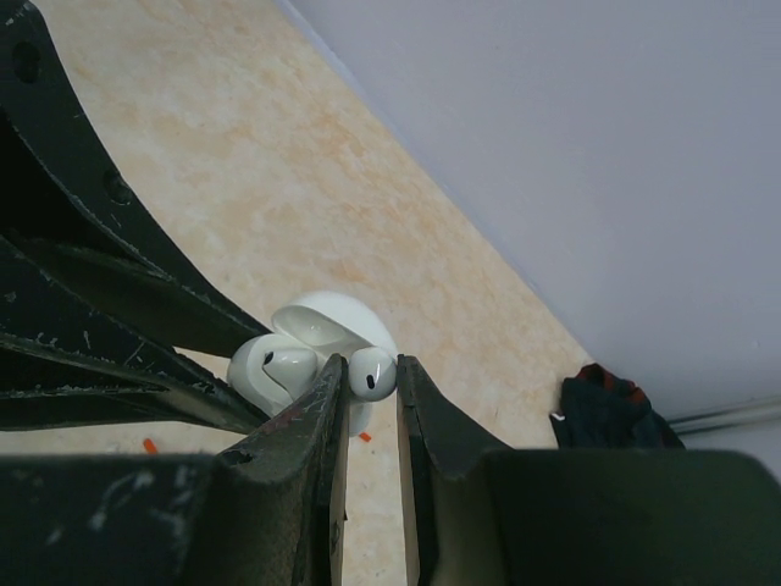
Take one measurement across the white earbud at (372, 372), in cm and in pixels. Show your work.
Real span ≈ 1.6 cm
Opposite edges: (372, 347), (372, 401)
Span in pixels = 401 − 347 = 54 px
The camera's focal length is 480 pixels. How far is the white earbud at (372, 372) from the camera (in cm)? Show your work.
Distance from the camera = focal length × real span / span in pixels = 480 × 1.6 / 54 = 14.2 cm
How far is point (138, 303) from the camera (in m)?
0.139
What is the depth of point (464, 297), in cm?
66.0
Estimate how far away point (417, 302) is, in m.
0.603
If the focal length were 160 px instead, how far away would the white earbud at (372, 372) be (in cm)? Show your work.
Distance from the camera = focal length × real span / span in pixels = 160 × 1.6 / 54 = 4.7 cm
